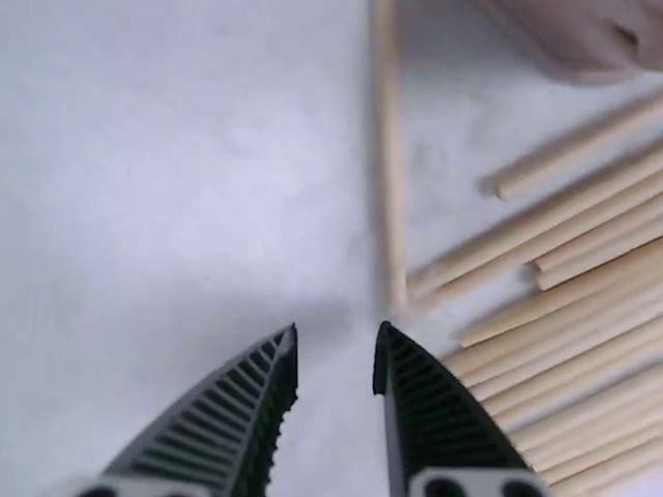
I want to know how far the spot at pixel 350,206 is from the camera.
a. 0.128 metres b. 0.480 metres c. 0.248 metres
a
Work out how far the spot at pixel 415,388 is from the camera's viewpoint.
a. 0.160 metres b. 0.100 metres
b
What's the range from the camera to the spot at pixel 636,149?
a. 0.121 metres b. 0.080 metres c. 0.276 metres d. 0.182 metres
a
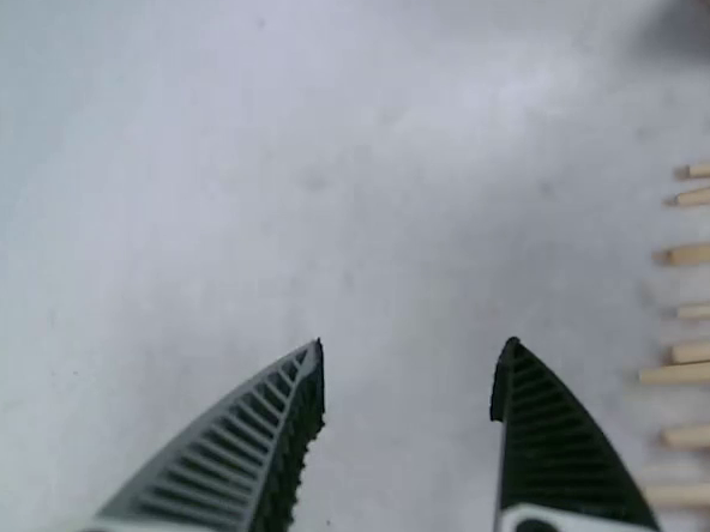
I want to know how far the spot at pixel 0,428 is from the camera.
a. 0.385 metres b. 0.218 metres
b
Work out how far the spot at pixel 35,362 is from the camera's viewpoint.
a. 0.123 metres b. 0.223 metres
b
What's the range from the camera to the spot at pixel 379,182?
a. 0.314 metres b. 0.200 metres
b
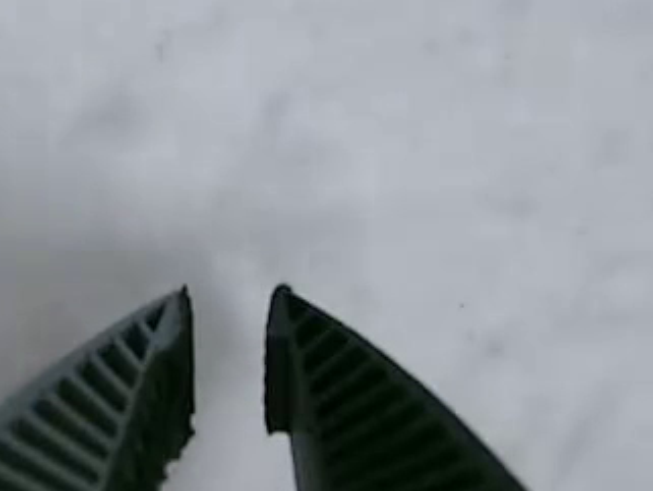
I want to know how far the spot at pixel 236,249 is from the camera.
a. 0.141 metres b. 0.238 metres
a
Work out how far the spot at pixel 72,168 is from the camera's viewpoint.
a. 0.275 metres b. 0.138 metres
b
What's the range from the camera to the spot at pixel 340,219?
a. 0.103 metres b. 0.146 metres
b
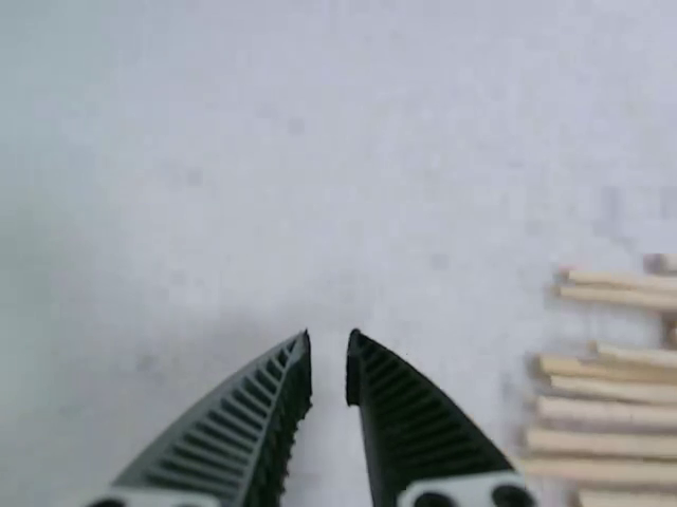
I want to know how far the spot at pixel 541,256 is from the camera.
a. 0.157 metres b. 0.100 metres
a
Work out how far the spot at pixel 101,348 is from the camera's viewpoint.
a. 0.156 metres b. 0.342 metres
a
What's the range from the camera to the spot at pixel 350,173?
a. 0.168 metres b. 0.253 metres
a
